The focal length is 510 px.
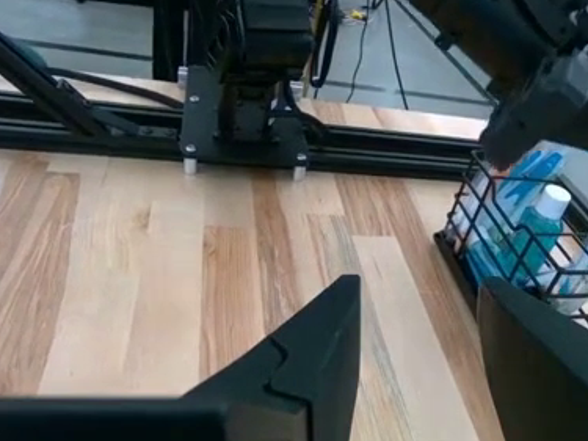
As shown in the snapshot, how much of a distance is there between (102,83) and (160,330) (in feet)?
1.20

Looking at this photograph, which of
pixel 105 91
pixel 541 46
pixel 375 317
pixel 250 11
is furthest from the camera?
pixel 105 91

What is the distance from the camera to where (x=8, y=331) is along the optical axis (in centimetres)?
34.5

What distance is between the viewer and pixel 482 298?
9.3cm

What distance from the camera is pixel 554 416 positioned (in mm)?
65

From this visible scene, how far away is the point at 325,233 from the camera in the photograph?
0.47 metres

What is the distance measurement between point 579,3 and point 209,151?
13.69 inches

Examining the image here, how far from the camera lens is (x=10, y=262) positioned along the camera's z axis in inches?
15.32

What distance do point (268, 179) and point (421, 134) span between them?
9.66 inches

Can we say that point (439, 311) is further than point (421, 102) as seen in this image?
No

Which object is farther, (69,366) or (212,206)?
(212,206)

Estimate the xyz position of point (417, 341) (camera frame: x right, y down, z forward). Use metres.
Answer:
(0.095, 0.092, 0.379)

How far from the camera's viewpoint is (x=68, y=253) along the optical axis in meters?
0.41

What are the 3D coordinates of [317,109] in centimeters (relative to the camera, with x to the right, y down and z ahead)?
(3.2, -14.4, 65.9)

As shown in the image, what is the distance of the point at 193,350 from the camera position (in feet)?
1.15

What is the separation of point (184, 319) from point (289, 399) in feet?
1.05

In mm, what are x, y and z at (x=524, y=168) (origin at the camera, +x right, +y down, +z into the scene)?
(187, -42, 389)

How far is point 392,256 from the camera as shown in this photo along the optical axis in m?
0.45

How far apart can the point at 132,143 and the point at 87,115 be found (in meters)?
0.04

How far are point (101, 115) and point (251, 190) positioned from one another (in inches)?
6.02

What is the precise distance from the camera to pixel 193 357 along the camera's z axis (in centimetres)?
34.5

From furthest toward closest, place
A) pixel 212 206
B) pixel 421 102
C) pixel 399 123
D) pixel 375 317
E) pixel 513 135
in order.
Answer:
1. pixel 421 102
2. pixel 399 123
3. pixel 212 206
4. pixel 375 317
5. pixel 513 135

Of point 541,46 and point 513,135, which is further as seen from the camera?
point 541,46
